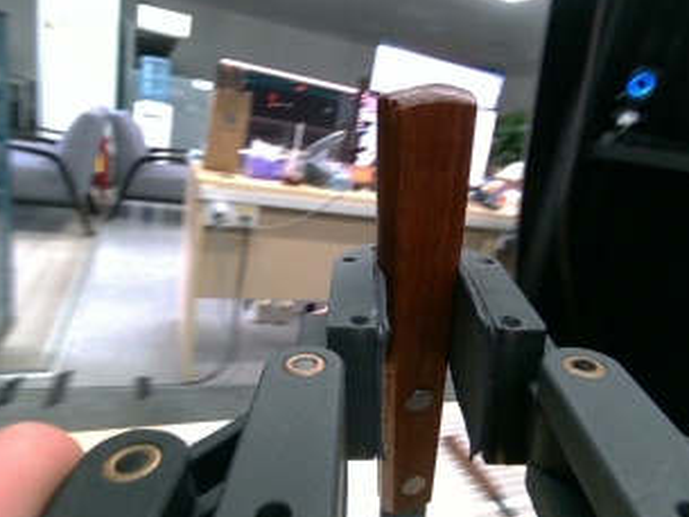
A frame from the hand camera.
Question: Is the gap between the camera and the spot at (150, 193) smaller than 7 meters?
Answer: yep

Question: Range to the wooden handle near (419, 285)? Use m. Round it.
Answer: 0.1 meters

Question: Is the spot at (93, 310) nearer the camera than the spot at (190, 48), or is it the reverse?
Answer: the spot at (93, 310)

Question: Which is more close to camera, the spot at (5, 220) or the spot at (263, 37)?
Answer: the spot at (5, 220)

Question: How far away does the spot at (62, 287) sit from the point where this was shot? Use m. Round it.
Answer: 2.4 meters

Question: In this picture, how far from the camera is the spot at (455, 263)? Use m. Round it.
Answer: 0.1 meters

